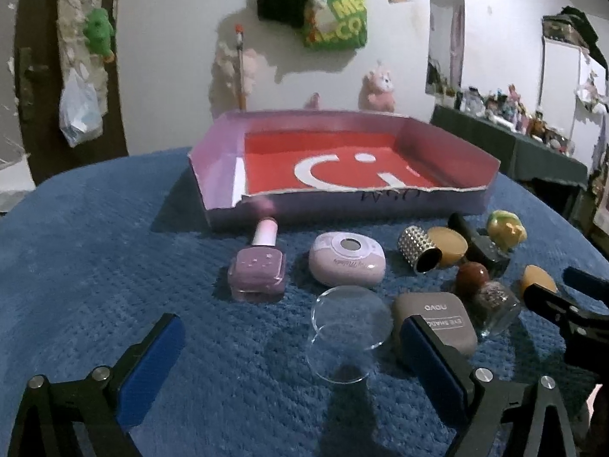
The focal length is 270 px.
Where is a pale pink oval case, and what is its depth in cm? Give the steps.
Position in the image: (346, 258)
Edges: (308, 259), (385, 260)
Apparent span = sqrt((385 - 308)^2 + (260 - 259)^2) = 77 px
True span ≈ 5.0 cm
Distance = focal length * true span / apparent span = 270 * 5.0 / 77 = 17.5 cm
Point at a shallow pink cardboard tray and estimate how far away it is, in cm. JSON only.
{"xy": [224, 173], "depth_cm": 32.9}
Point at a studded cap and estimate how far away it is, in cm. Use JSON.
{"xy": [419, 249], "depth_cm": 17.2}
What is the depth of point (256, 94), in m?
1.217
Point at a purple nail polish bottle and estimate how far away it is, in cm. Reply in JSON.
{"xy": [257, 268], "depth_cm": 15.9}
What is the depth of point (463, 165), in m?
0.286
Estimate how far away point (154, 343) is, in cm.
8.2
